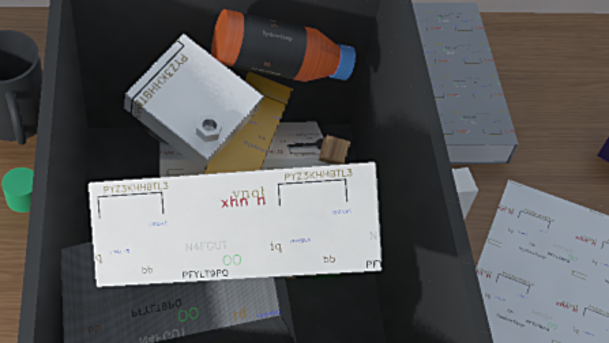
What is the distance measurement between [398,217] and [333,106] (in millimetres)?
209

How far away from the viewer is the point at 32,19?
100.7 centimetres

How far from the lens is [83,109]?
87.2 centimetres

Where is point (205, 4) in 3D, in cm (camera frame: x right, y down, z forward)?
(-9.0, -15.1, 80.0)

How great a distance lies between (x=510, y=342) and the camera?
81.8 centimetres

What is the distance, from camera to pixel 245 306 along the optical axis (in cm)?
61.2

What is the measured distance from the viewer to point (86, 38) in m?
0.81

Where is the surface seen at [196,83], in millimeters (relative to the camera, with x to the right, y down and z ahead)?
(-92, -75, 747)

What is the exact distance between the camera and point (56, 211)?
649 mm

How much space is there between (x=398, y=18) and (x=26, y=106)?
0.38 metres

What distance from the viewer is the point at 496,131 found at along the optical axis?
3.059ft

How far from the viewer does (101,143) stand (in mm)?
903

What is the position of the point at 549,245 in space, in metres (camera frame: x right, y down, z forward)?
(0.238, 0.074, 0.890)

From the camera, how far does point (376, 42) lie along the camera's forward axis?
2.740 ft
